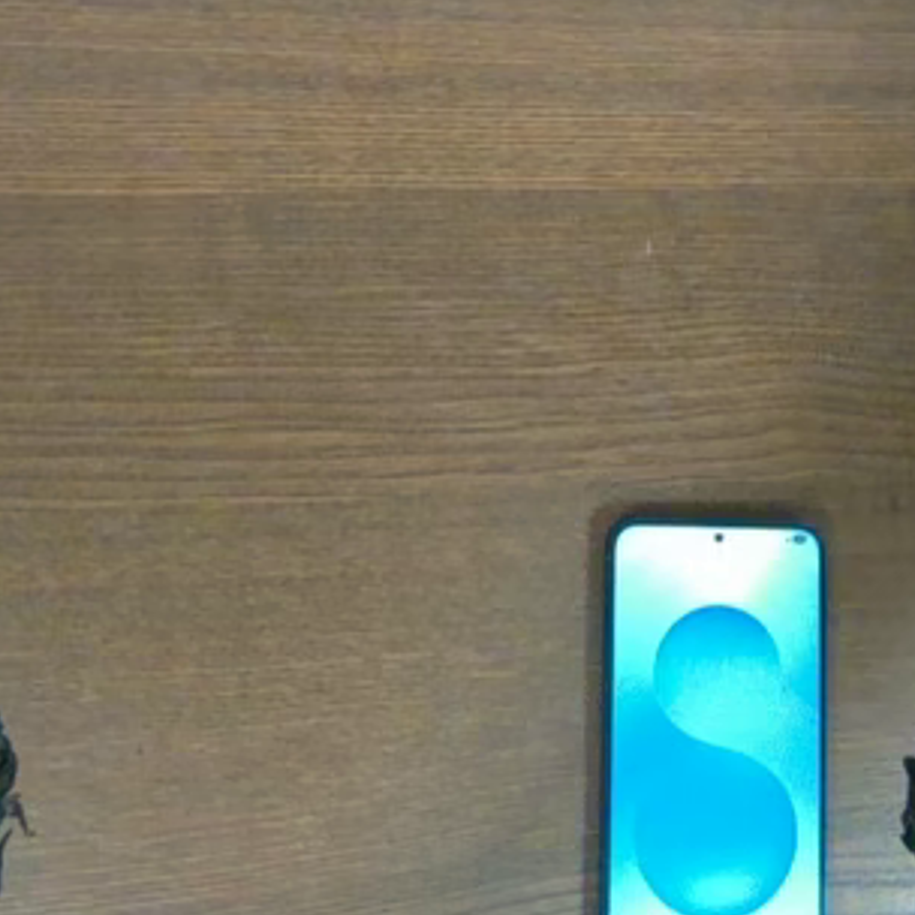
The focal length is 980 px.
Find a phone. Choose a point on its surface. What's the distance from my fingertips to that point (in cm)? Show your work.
Where the fingertips would meet: pixel (470, 775), depth ≈ 9.5 cm
Phone: pixel (714, 582), depth ≈ 33.1 cm
Ahead = object depth - fingertip depth = 33.1 - 9.5 = 23.6 cm
Right of the fingertips ≈ 8.0 cm
Down from the fingertips ≈ 1.8 cm
Total distance = sqrt(ahead^2 + right^2 + down^2) = sqrt(23.6^2 + 8.0^2 + 1.8^2) = 25.0 cm
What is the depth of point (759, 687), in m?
0.328
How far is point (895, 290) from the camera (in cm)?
36.1
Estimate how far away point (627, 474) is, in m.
0.341
